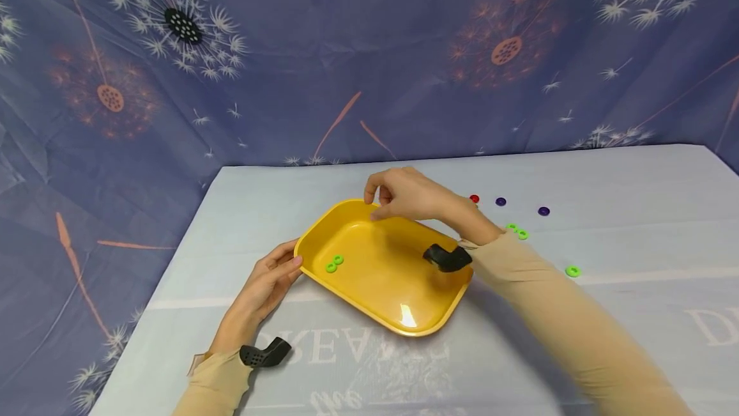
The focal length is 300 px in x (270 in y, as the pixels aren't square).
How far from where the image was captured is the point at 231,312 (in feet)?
1.29

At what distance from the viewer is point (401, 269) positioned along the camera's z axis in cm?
46.7

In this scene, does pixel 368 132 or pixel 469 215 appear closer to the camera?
pixel 469 215

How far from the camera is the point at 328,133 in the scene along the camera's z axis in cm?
55.2

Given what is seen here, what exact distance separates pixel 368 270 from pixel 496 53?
393mm

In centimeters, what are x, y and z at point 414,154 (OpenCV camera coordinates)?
(9.4, -12.3, 61.4)

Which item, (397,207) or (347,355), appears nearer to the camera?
(397,207)

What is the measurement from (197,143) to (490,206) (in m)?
0.58

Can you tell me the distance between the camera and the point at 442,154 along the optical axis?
621 millimetres

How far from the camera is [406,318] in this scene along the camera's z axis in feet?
1.33

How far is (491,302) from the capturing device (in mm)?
419

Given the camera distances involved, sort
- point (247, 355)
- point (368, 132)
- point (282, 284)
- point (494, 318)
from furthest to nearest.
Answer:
point (368, 132), point (282, 284), point (494, 318), point (247, 355)

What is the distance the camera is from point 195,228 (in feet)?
1.85

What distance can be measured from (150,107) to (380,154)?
16.39 inches

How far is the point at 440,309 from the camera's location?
0.42m

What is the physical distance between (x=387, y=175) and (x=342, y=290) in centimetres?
21.6

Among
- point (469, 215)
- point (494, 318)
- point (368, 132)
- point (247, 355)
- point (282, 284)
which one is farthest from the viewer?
point (368, 132)

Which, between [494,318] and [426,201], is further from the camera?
[494,318]

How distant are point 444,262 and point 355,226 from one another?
20.9 centimetres

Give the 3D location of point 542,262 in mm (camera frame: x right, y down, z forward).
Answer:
(164, 57, 280)

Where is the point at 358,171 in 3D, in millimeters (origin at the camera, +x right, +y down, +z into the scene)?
(-25, -92, 667)

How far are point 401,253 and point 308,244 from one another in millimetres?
151

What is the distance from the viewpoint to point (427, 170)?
614 millimetres
